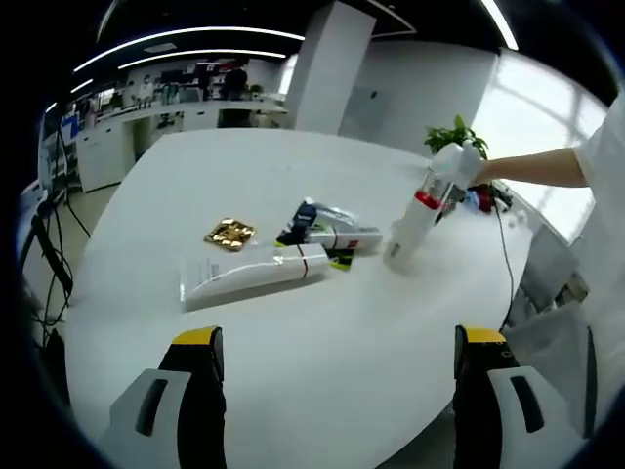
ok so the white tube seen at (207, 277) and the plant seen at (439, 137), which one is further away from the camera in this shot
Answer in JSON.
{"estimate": "plant"}
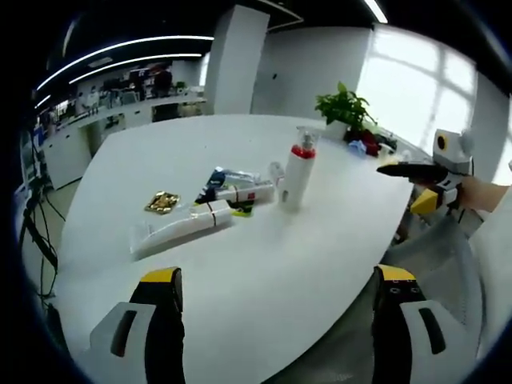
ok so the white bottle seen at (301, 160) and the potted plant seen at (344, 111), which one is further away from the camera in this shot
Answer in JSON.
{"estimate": "potted plant"}
